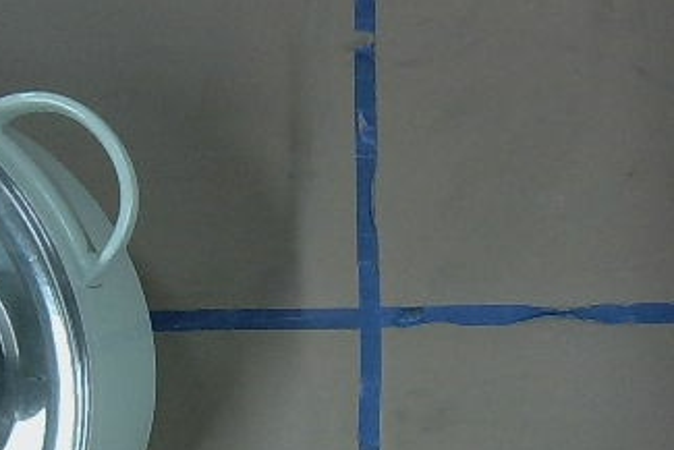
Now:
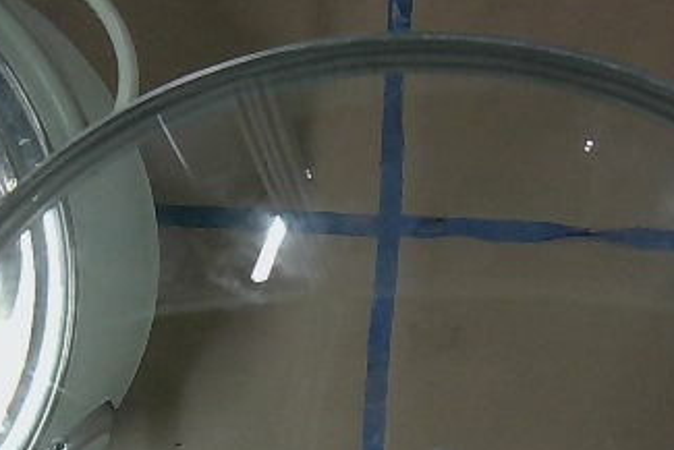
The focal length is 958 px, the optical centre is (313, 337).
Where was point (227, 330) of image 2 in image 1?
[222, 429]
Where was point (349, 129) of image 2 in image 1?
[327, 231]
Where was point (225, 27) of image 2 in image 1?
[205, 146]
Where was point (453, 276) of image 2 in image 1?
[435, 362]
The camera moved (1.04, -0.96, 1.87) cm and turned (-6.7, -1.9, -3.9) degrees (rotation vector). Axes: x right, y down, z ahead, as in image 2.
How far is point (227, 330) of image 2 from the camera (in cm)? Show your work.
Same point in image 1: (222, 429)
Lens distortion: small
Corrected for the turn = (222, 429) rotated by (6.7, 1.9, 3.9) degrees = (252, 311)
Disparity in x = 252 - 227 = 25 px
Pixels from centre = 252 - 313 = -61 px
Depth = (focal length * move right - pixels from centre * move ahead) / disparity = (958 * 1.04 - (-61) * 1.87) / 25 = (996.32 - (-114.07)) / 25 = 1110.39 / 25 = 44.4 cm
